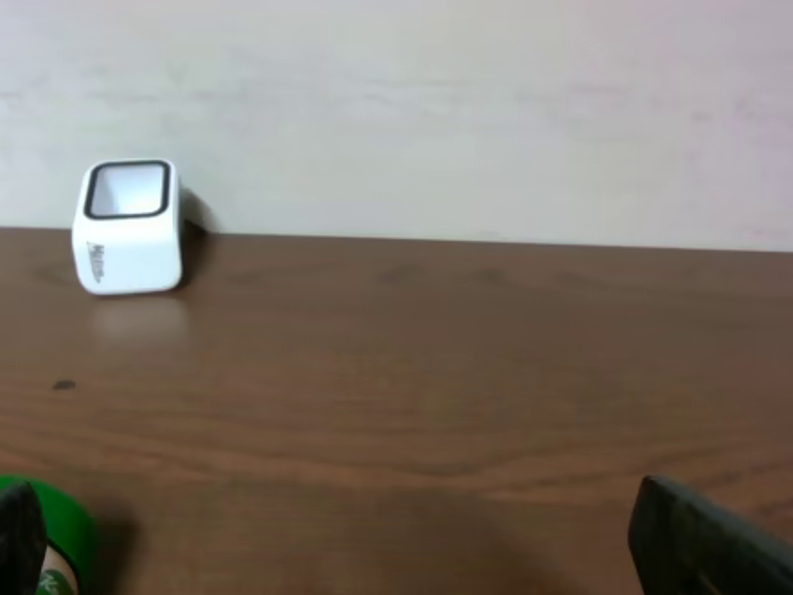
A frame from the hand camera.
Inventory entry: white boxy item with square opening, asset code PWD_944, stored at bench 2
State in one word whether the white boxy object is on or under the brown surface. On
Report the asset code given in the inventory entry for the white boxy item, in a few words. PWD_944
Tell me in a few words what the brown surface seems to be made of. Wood or wood-effect laminate
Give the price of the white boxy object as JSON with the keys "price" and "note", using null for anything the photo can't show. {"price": null, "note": "can't tell from the photo"}
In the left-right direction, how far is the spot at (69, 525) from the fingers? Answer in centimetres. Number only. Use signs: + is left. +10.7
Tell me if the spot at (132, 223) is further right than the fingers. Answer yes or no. no
